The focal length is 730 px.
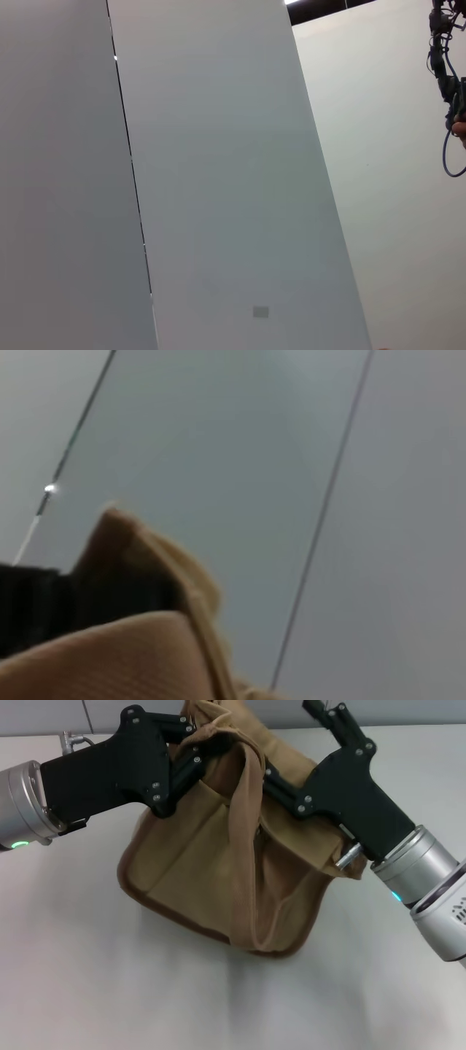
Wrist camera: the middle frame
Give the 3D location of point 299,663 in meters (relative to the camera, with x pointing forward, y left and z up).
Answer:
(0.608, -0.054, -0.113)

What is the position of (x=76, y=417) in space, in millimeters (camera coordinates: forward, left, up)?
(981, 211, 146)

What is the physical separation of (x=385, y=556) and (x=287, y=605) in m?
0.096

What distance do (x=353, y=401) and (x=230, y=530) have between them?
17.3cm

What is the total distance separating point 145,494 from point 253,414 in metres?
0.155

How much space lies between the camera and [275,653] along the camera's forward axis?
0.627 meters

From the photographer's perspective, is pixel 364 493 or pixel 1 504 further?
pixel 1 504

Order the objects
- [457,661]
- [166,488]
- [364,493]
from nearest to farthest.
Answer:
1. [457,661]
2. [364,493]
3. [166,488]

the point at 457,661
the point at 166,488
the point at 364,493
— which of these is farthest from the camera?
the point at 166,488

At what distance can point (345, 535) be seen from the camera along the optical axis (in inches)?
25.12

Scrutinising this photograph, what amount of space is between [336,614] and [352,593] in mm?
21

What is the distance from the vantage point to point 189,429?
830mm

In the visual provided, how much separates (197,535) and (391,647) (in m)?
0.250

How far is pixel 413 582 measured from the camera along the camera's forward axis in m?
0.581

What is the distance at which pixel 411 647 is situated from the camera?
1.833 feet

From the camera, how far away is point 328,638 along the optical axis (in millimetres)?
603

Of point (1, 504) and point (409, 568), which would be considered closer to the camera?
point (409, 568)

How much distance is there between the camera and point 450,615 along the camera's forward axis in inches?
21.70

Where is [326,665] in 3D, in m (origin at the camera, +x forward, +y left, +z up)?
(0.593, -0.074, -0.111)

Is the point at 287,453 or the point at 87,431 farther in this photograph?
the point at 87,431

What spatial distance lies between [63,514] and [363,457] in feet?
1.354

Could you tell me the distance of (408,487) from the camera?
24.53 inches

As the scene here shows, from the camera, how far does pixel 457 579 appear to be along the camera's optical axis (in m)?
0.560
